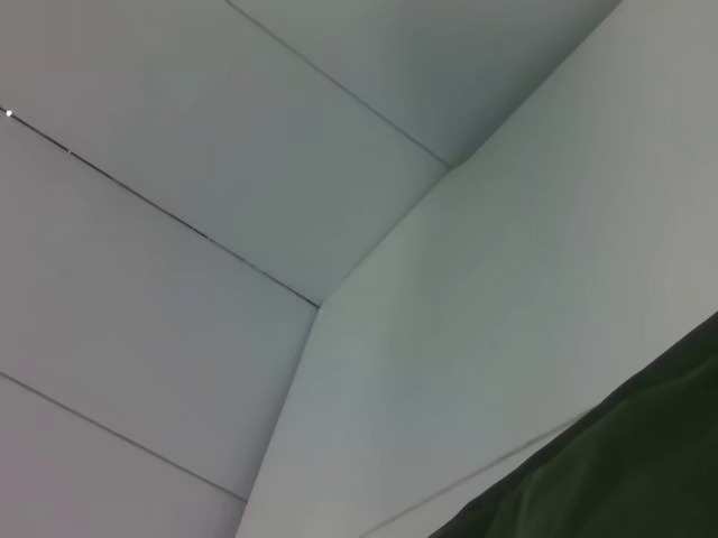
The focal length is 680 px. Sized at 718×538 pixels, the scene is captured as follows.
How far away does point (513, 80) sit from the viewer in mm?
919

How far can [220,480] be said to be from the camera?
3.293ft

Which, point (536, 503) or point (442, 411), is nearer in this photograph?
point (536, 503)

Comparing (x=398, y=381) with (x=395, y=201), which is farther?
(x=395, y=201)

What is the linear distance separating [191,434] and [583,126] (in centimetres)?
69.3

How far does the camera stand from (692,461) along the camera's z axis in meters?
0.341

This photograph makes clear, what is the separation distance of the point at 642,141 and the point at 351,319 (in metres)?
0.555

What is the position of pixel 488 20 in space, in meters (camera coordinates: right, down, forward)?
(0.156, -0.320, 0.872)

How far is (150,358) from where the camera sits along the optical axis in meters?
1.030

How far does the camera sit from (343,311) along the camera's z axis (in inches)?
43.50

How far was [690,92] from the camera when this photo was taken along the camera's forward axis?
563mm

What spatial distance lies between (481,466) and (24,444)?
643mm

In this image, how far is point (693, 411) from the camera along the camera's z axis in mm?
357

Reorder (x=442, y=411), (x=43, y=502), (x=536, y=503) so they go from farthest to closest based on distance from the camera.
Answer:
1. (x=43, y=502)
2. (x=442, y=411)
3. (x=536, y=503)

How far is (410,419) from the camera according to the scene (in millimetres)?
665

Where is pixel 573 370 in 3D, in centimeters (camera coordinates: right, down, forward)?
(14.7, 7.0, 48.2)

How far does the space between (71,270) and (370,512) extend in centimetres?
63.3

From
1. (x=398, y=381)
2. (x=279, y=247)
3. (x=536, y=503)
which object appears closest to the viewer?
(x=536, y=503)

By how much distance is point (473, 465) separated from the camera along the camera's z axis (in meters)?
0.522

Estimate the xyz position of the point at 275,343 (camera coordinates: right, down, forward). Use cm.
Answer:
(-15.6, 12.5, 117.2)

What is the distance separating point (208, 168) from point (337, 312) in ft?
1.024

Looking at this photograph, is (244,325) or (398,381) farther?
(244,325)

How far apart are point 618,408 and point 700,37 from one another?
0.376 metres
